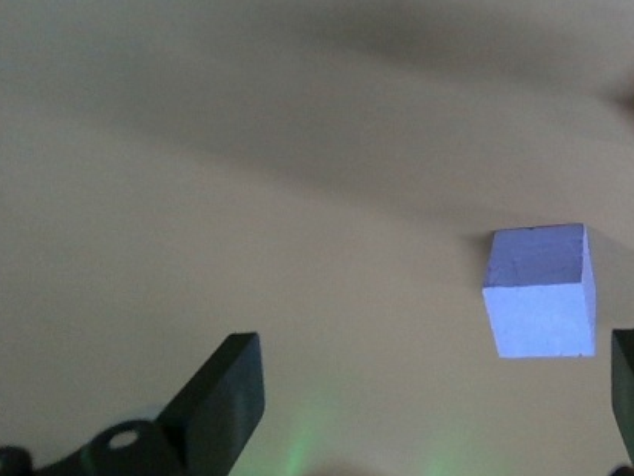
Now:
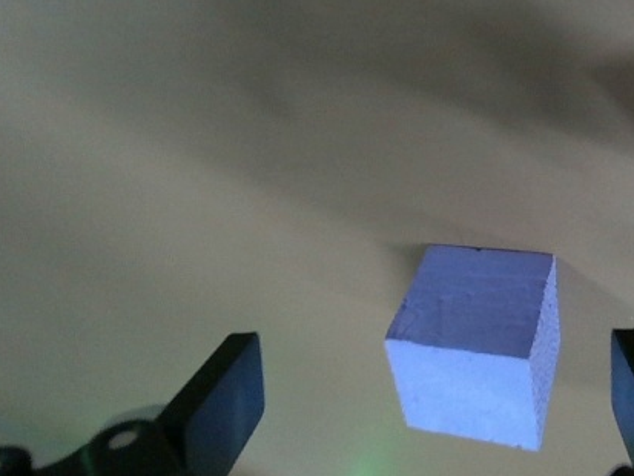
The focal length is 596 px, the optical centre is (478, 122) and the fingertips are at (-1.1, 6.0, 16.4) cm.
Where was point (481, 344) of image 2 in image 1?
[547, 280]
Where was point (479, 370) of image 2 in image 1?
[548, 298]
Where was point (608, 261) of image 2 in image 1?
[621, 221]
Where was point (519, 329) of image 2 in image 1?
[571, 268]
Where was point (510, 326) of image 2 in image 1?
[564, 267]
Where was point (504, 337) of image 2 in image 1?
[562, 273]
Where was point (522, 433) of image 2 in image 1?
[581, 344]
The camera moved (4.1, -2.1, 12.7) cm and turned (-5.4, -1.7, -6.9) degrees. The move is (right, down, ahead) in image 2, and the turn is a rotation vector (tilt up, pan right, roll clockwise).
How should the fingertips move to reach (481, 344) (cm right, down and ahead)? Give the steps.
In image 1: (547, 280)
Lens distortion: small
Corrected for the turn = (547, 280) rotated by (5.4, 1.7, 6.9) degrees = (547, 230)
Shift in y = 230 − 344 = -114 px
Pixels from centre = 230 − 122 = 108 px
Depth = (focal length × move down − pixels from centre × move ahead) / shift = (596 × (-2.1) − 108 × 12.7) / (-114) = (-1251.6 − 1371.6) / (-114) = -2623.2 / (-114) = 23.0 cm
Right of the camera = (x − centre x) × depth / focal length = (481 − 478) × 23.0 / 596 = 0.1 cm
Down from the camera = (y − centre y) × depth / focal length = (344 − 122) × 23.0 / 596 = 8.6 cm
Offset = (right, down, depth) − fingertips = (0.1, 8.6, 23.0) − (-1.1, 6.0, 16.4) = (1.2, 2.6, 6.6) cm
Between the fingers? no
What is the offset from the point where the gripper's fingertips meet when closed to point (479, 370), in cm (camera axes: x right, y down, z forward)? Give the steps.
In image 1: (548, 298)
Lens distortion: small
Corrected for the turn = (548, 298) rotated by (5.4, 1.7, 6.9) degrees = (546, 247)
Shift in y = 247 − 370 = -123 px
Pixels from centre = 247 − 122 = 125 px
Depth = (focal length × move down − pixels from centre × move ahead) / shift = (596 × (-2.1) − 125 × 12.7) / (-123) = (-1251.6 − 1587.5) / (-123) = -2839.1 / (-123) = 23.1 cm
Right of the camera = (x − centre x) × depth / focal length = (479 − 478) × 23.1 / 596 = 0.0 cm
Down from the camera = (y − centre y) × depth / focal length = (370 − 122) × 23.1 / 596 = 9.6 cm
Offset = (right, down, depth) − fingertips = (0.0, 9.6, 23.1) − (-1.1, 6.0, 16.4) = (1.1, 3.6, 6.7) cm
Between the fingers? no
